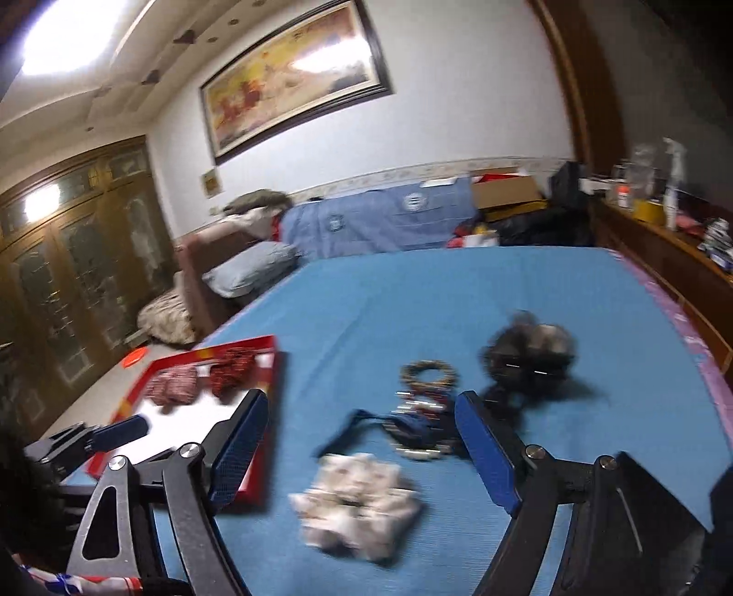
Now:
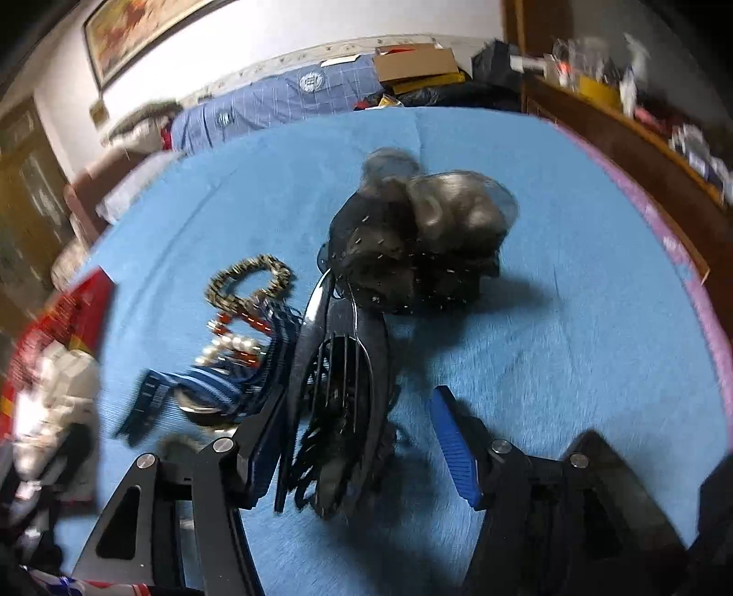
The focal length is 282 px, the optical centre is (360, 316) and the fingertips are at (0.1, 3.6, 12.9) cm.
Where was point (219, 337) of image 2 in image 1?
[410, 401]
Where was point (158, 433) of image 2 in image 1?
[352, 454]
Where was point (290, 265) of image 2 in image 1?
[454, 367]
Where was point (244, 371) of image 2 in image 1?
[428, 420]
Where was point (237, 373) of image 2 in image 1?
[425, 420]
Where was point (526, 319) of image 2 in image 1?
[584, 405]
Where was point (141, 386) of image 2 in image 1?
[352, 419]
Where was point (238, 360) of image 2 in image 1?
[424, 414]
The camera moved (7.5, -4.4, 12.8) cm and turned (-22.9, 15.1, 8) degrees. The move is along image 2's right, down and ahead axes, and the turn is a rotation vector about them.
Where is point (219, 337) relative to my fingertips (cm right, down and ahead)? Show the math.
In image 1: (410, 401)
Lens distortion: too large to triangulate
Estimated depth ≈ 16.1 cm
Right of the camera ≈ -8.9 cm
Down from the camera ≈ 1.3 cm
Offset = (right, down, depth) - fingertips = (-8.9, 1.3, 16.1) - (0.1, 3.6, 12.9) = (-9.0, -2.3, 3.2) cm
Between the fingers? no
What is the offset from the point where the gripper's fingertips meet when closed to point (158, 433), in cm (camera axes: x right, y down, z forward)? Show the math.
In image 1: (352, 454)
Lens distortion: too large to triangulate
Estimated depth ≈ 13.9 cm
Right of the camera ≈ -13.5 cm
Down from the camera ≈ 7.8 cm
Offset = (right, down, depth) - fingertips = (-13.5, 7.8, 13.9) - (0.1, 3.6, 12.9) = (-13.6, 4.2, 1.0) cm
Between the fingers? no
